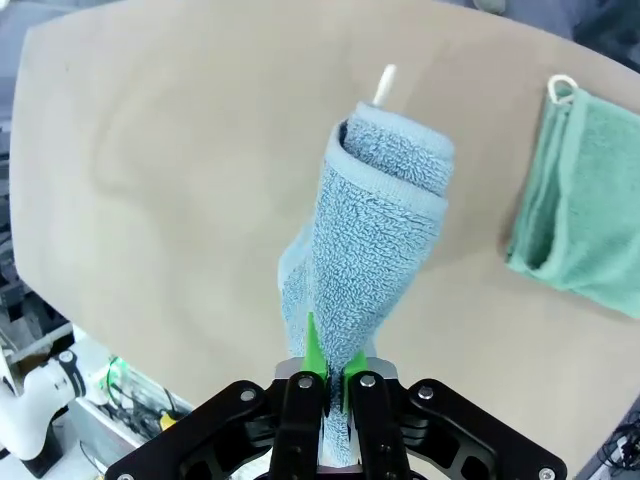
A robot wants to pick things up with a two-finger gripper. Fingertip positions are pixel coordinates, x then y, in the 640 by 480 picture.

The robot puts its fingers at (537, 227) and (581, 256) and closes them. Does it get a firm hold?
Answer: Yes

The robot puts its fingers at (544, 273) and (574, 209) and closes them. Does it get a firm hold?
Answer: No

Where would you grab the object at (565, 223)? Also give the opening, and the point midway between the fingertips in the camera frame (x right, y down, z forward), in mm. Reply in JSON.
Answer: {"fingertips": [[539, 232], [579, 251]], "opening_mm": 44, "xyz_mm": [206, -5, 266]}

